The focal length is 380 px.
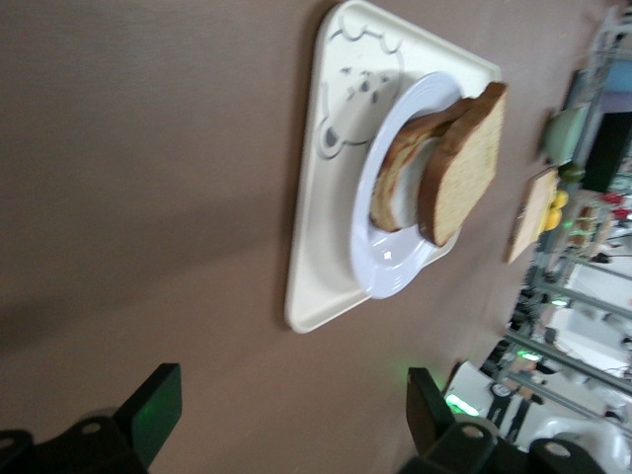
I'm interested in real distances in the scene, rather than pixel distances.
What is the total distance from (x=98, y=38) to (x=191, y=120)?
56 mm

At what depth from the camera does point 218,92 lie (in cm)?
21.6

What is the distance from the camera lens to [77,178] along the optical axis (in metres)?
0.174

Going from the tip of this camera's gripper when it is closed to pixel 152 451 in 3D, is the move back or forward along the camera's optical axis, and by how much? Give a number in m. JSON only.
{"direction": "back", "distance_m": 0.039}

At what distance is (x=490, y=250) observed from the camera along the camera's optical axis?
2.820 ft

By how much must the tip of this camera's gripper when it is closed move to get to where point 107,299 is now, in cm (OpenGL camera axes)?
(-10.4, 3.1, -4.0)

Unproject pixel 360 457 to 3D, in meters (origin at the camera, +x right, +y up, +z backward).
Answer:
(0.069, -0.357, -0.627)

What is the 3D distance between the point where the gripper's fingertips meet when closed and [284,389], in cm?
22.9

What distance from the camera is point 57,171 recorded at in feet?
0.550

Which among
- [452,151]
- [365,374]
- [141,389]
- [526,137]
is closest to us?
[141,389]

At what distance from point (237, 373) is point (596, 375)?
1603 mm

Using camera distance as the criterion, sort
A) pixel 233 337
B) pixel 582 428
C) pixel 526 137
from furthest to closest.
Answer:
1. pixel 582 428
2. pixel 526 137
3. pixel 233 337

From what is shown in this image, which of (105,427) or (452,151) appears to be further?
(452,151)

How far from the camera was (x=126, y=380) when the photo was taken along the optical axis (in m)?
0.231

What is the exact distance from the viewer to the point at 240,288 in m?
0.281

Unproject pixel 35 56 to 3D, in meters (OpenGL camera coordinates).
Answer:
(-0.111, 0.072, -0.149)

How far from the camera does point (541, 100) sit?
0.783 metres

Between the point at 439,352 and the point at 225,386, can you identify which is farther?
the point at 439,352

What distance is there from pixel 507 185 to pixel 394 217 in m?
0.530

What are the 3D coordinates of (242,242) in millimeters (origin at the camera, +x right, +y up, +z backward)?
(-54, -1, -268)

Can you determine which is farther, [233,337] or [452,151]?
[452,151]

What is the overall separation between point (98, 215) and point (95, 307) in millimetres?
50

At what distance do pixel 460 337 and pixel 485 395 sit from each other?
185mm

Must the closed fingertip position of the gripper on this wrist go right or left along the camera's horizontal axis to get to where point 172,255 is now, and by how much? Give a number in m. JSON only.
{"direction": "left", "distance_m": 0.077}

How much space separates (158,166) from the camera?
7.97 inches

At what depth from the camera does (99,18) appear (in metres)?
0.161

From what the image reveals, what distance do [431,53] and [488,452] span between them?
37.7 cm
